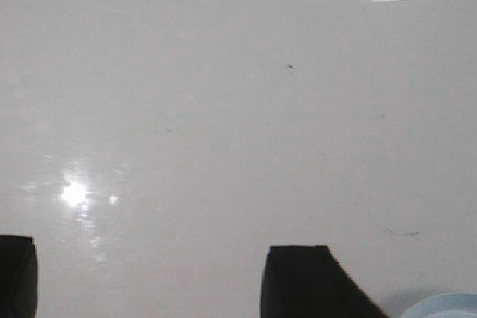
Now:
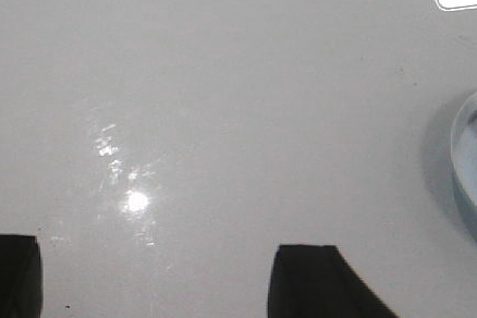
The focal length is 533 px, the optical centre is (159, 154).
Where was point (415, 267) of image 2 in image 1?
out of view
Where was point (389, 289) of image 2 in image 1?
out of view
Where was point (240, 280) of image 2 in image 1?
out of view
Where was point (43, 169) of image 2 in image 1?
out of view
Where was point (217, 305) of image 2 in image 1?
out of view
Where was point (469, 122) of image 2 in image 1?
out of view
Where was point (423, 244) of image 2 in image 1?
out of view
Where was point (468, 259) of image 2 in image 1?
out of view
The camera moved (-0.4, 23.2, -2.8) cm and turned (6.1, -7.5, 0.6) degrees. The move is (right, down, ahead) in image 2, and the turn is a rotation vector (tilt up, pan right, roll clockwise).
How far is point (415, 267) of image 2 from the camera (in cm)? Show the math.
Same point in image 1: out of view, so can't triangulate
Depth ≈ 38.7 cm
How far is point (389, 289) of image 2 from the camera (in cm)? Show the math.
Same point in image 1: out of view, so can't triangulate
Depth ≈ 37.9 cm
